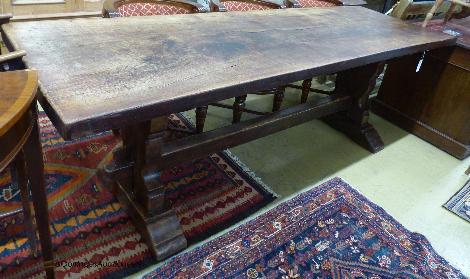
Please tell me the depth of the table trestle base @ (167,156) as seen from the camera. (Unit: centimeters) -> 245.7 centimeters
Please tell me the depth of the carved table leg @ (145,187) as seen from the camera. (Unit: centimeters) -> 236.9 centimeters
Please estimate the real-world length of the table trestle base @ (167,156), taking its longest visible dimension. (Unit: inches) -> 62.8 inches
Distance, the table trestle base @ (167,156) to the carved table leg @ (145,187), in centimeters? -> 20.5 centimeters
